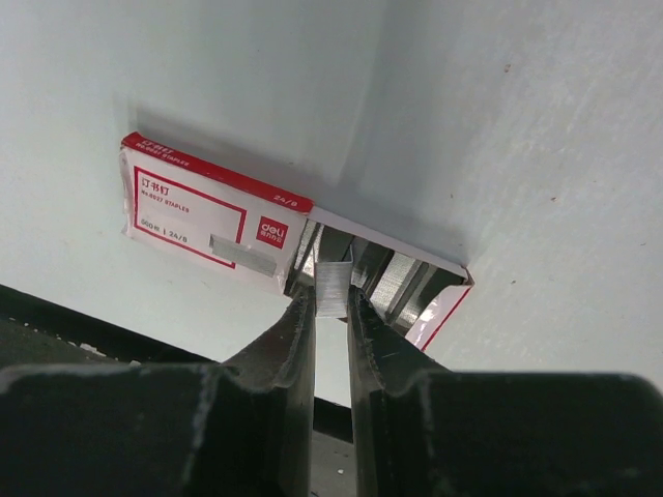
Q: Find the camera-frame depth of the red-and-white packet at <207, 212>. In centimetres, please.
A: 14.1 centimetres
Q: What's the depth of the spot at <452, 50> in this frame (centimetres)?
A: 10.8 centimetres
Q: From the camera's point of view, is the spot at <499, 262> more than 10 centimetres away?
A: yes
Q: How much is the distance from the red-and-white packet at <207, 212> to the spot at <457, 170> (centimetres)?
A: 8.5 centimetres
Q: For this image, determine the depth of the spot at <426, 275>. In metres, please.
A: 0.140 metres
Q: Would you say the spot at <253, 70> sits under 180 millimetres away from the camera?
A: yes
